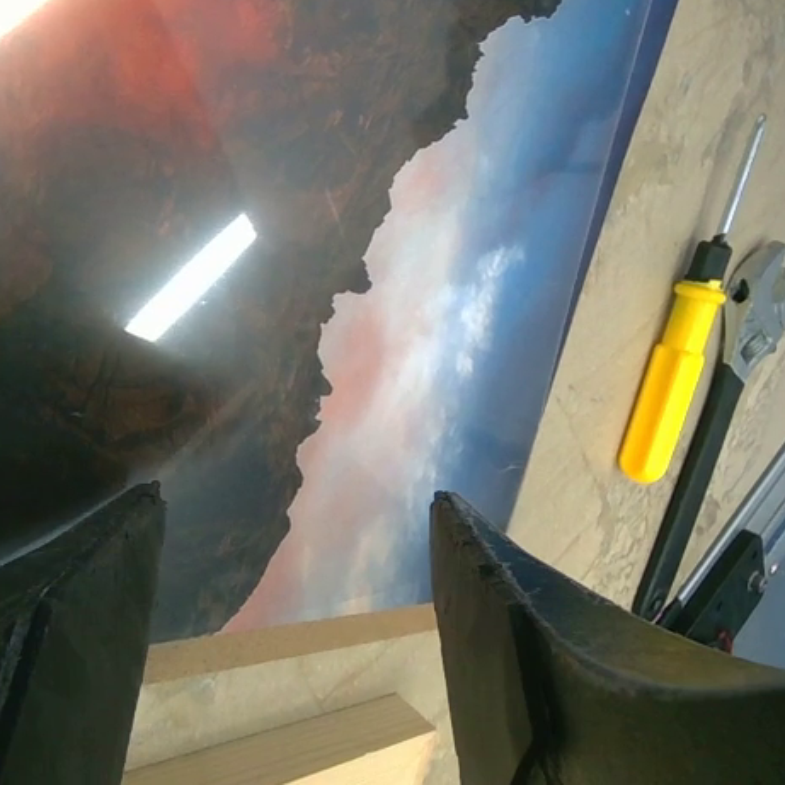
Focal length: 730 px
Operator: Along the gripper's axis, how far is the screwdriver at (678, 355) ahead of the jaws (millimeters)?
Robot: 117 millimeters.
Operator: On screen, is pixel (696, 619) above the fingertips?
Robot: No.
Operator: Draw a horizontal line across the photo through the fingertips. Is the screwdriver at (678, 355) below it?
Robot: No.
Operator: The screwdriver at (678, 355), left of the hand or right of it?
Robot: Right.
